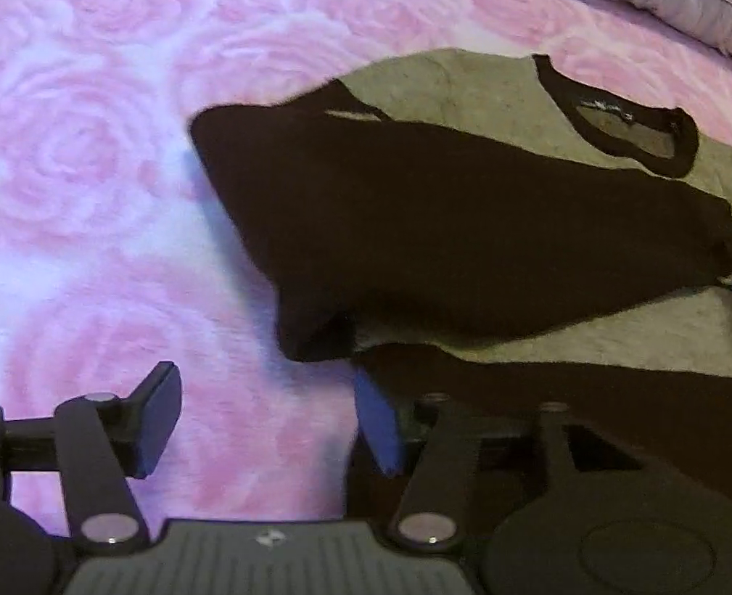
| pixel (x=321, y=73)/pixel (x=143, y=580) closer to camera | Pixel (x=143, y=580). |
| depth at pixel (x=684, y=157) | 0.346 m. |
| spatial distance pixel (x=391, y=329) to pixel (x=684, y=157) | 0.297 m. |
